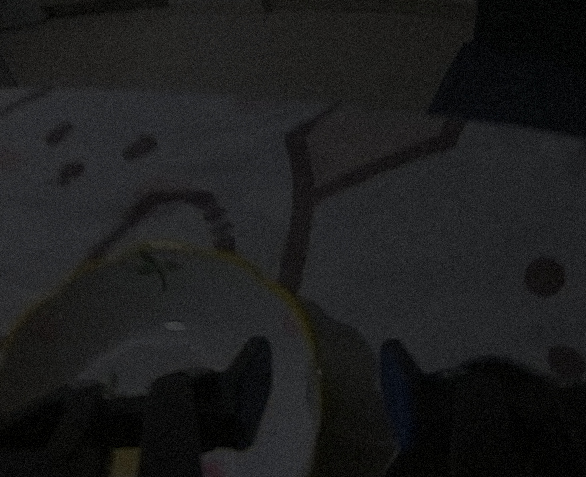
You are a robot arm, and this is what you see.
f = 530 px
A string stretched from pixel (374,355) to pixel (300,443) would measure 53 mm.
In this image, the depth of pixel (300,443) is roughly 193 mm.
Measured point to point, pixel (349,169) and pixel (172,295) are 123 mm apart.
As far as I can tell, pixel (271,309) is 209 mm from the camera.
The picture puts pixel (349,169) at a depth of 296 mm.
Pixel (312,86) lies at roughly 1610 mm from the camera.
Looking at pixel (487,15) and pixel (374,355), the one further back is pixel (487,15).
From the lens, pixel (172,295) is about 238 mm away.
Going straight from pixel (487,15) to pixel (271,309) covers 833 mm.
